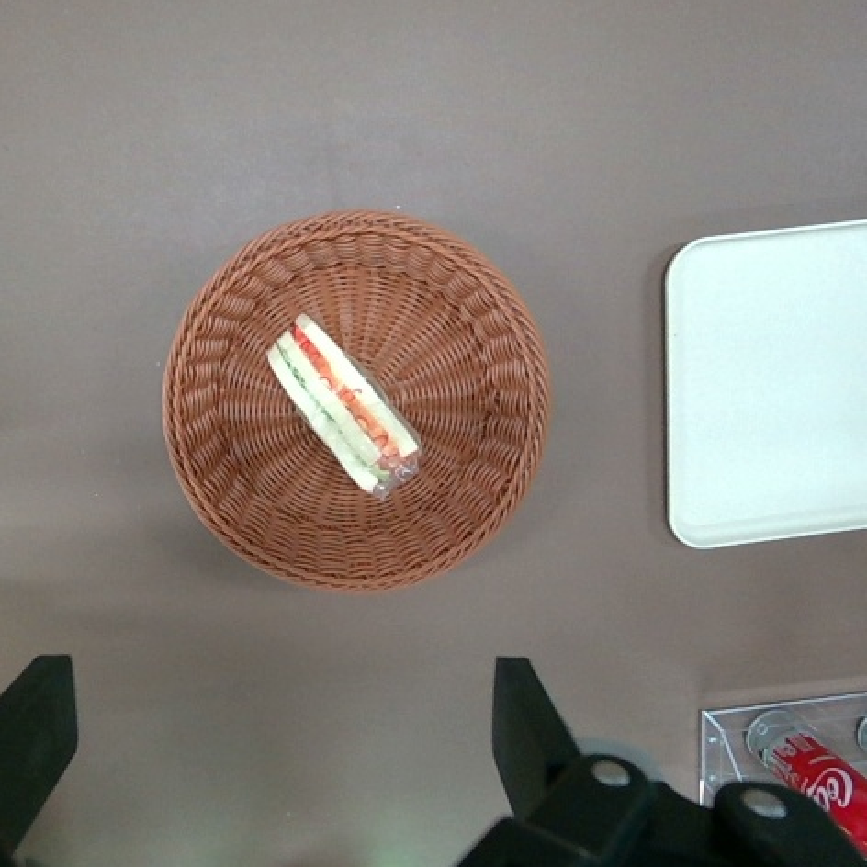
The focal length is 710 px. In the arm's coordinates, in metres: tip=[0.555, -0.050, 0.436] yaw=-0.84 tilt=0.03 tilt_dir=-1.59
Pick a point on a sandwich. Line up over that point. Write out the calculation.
Sandwich: at (342, 406)
Going straight down, the gripper lands at: (310, 422)
Gap right in the picture ≈ 0.022 m
Gap up in the picture ≈ 0.011 m
Picture right, in the arm's axes = (cos(yaw), sin(yaw)) = (cos(-0.84), sin(-0.84)) = (0.667, -0.745)
Picture up, in the arm's axes = (-sin(yaw), cos(yaw)) = (0.745, 0.667)
Move = gap right × picture right + gap up × picture up = 0.022 × (0.667, -0.745) + 0.011 × (0.745, 0.667) = (0.023, -0.009) m
Goal = tip + move = (0.555, -0.050) + (0.023, -0.009) = (0.578, -0.059) m
Length of the move = √(0.023² + (-0.009)²) = 0.025 m
Lined up to begin with (within 0.02 m)? 0.025 ≥ 0.02, so no
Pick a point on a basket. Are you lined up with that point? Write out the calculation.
Basket: at (485, 313)
Going straight down, the gripper lands at: (310, 422)
Gap right in the picture ≈ 0.133 m
Gap up in the picture ≈ 0.072 m
Picture right, in the arm's axes = (cos(yaw), sin(yaw)) = (cos(-0.84), sin(-0.84)) = (0.667, -0.745)
Picture up, in the arm's axes = (-sin(yaw), cos(yaw)) = (0.745, 0.667)
Move = gap right × picture right + gap up × picture up = 0.133 × (0.667, -0.745) + 0.072 × (0.745, 0.667) = (0.142, -0.051) m
Goal = tip + move = (0.555, -0.050) + (0.142, -0.051) = (0.697, -0.101) m
Length of the move = √(0.142² + (-0.051)²) = 0.151 m
Lined up (within 0.02 m)? 0.151 ≥ 0.02, so no
